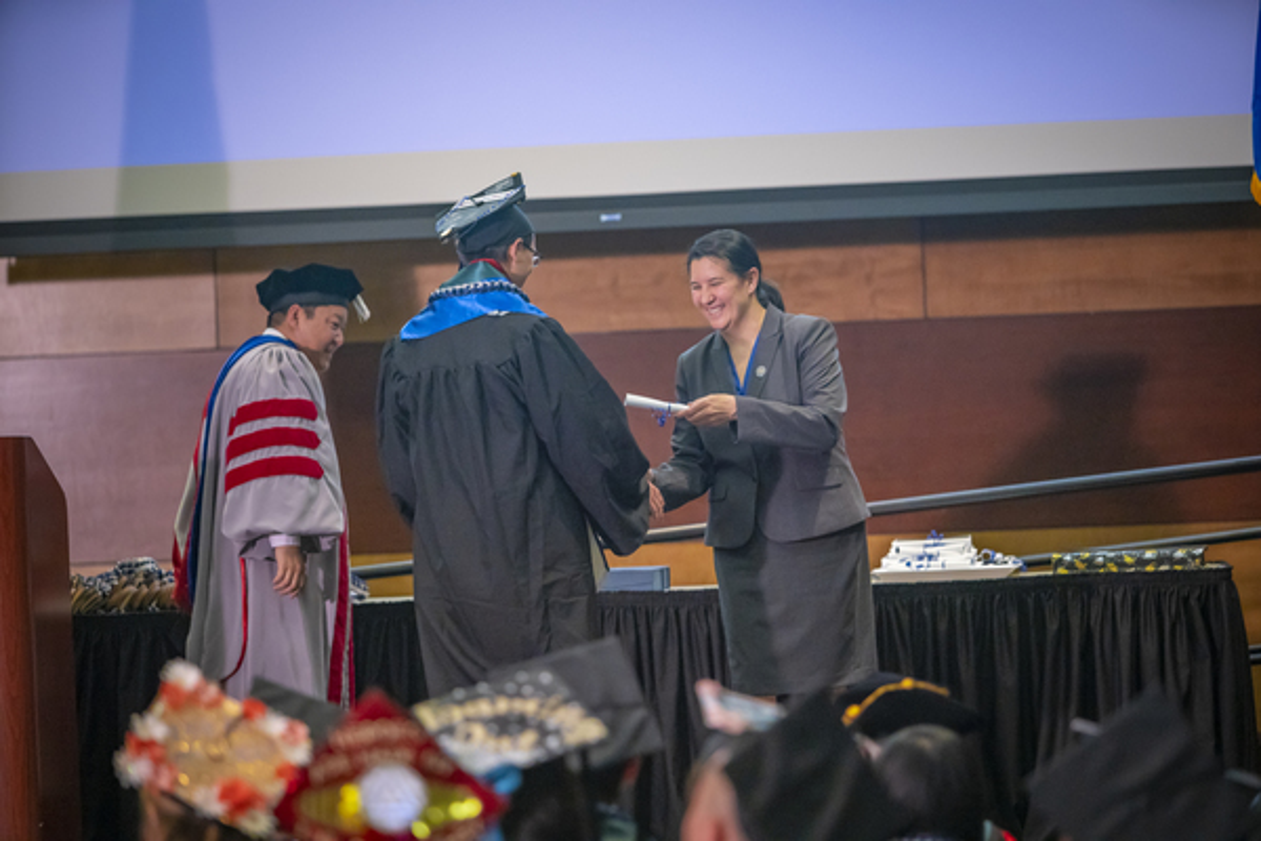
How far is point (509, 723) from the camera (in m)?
5.62
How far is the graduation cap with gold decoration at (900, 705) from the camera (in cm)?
726.5
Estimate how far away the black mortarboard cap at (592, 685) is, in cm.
591.1
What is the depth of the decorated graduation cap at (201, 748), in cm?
538.6
